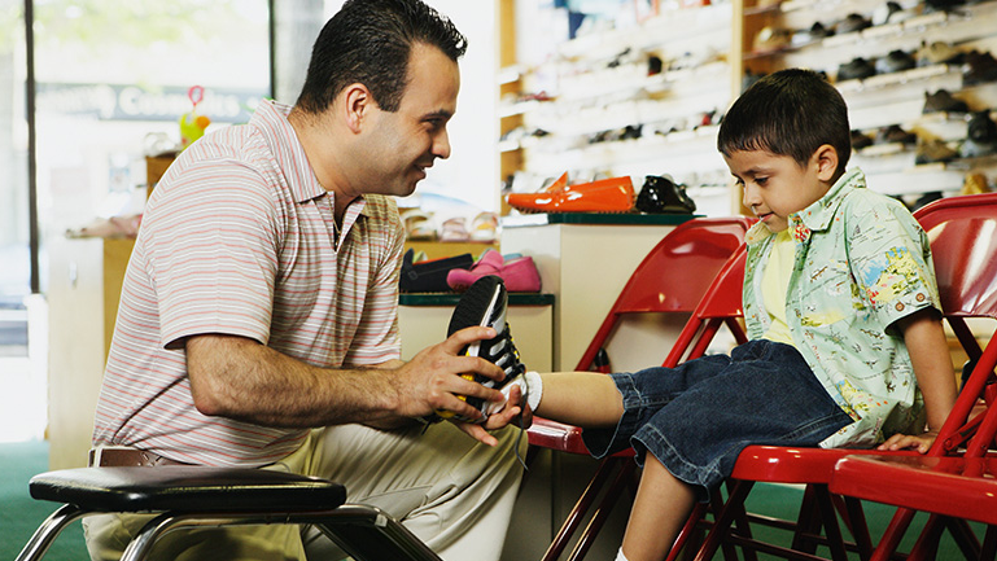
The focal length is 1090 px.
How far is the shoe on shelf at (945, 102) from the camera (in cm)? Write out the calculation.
Opposite edges: (922, 110), (969, 109)
True size: about 20.4 cm
Size in the image = sqrt((969 - 922)^2 + (110 - 109)^2) = 47 px
Distance = focal length * true size / size in the image = 1090 * 20.4 / 47 = 473.1 cm
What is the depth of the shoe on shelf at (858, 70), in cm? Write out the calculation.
Opposite edges: (837, 71), (875, 68)
True size: about 18.3 cm
Size in the image = sqrt((875 - 837)^2 + (71 - 68)^2) = 38 px
Distance = focal length * true size / size in the image = 1090 * 18.3 / 38 = 524.9 cm
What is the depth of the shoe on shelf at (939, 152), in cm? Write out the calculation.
Opposite edges: (915, 157), (959, 154)
True size: about 19.3 cm
Size in the image = sqrt((959 - 915)^2 + (157 - 154)^2) = 44 px
Distance = focal length * true size / size in the image = 1090 * 19.3 / 44 = 478.1 cm
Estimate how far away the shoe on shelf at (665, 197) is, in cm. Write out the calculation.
Opposite edges: (635, 202), (695, 203)
True size: about 15.4 cm
Size in the image = sqrt((695 - 635)^2 + (203 - 202)^2) = 60 px
Distance = focal length * true size / size in the image = 1090 * 15.4 / 60 = 279.8 cm
